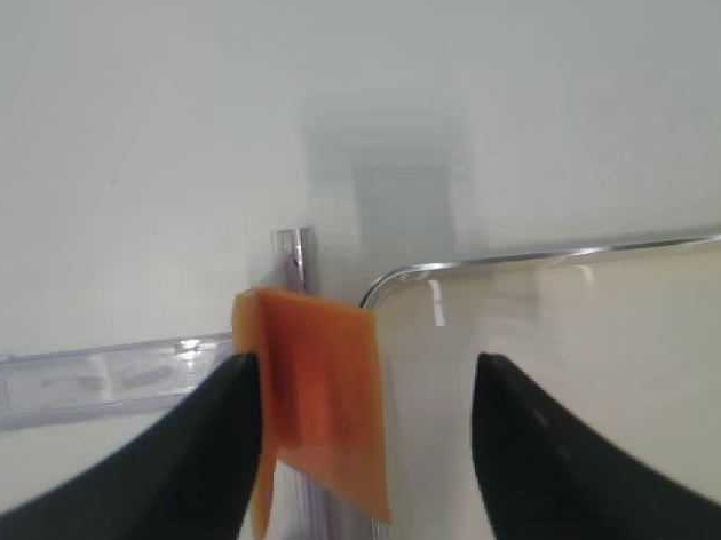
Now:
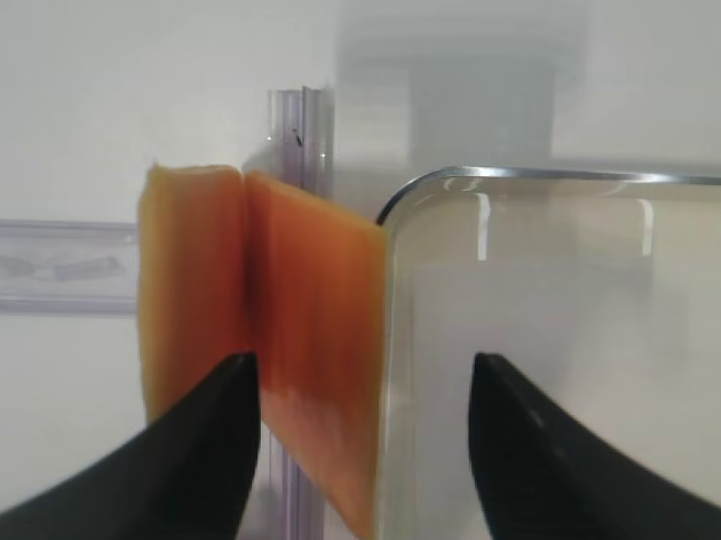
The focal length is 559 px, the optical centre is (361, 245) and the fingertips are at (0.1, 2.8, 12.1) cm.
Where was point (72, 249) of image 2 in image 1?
[136, 364]
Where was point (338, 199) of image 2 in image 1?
[328, 299]
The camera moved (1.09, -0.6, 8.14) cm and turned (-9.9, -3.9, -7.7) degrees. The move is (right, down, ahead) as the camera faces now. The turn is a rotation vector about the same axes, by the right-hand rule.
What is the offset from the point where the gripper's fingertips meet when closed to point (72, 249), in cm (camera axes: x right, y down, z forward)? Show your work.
In image 1: (136, 364)
Lens distortion: small
With the camera's turn undone = (136, 364) rotated by (9.9, 3.9, 7.7) degrees = (175, 237)
Parallax in x = 175 - 72 = 103 px
Pixels from centre = 175 - 361 = -186 px
Depth = (focal length * move right - pixels from centre * move ahead) / parallax = (559 * 1.09 - (-186) * 8.14) / 103 = (609.31 - (-1514.04)) / 103 = 2123.35 / 103 = 20.6 cm
Right of the camera ≈ -10.5 cm
Down from the camera ≈ 0.2 cm
Offset = (right, down, depth) - fingertips = (-10.5, 0.2, 20.6) - (0.1, 2.8, 12.1) = (-10.6, -2.6, 8.5) cm
Between the fingers? no
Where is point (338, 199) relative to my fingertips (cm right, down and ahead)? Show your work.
In image 1: (328, 299)
Lens distortion: small
With the camera's turn undone = (328, 299) rotated by (9.9, 3.9, 7.7) degrees = (366, 200)
Parallax in x = 366 - 338 = 28 px
Pixels from centre = 366 - 361 = 5 px
Depth = (focal length * move right - pixels from centre * move ahead) / parallax = (559 * 1.09 - 5 * 8.14) / 28 = (609.31 - 40.7) / 28 = 568.61 / 28 = 20.3 cm
Right of the camera = (x - centre x) * depth / focal length = (338 - 361) * 20.3 / 559 = -0.8 cm
Down from the camera = (y - centre y) * depth / focal length = (199 - 245) * 20.3 / 559 = -1.7 cm
Offset = (right, down, depth) - fingertips = (-0.8, -1.7, 20.3) - (0.1, 2.8, 12.1) = (-0.9, -4.5, 8.2) cm
Between the fingers? no
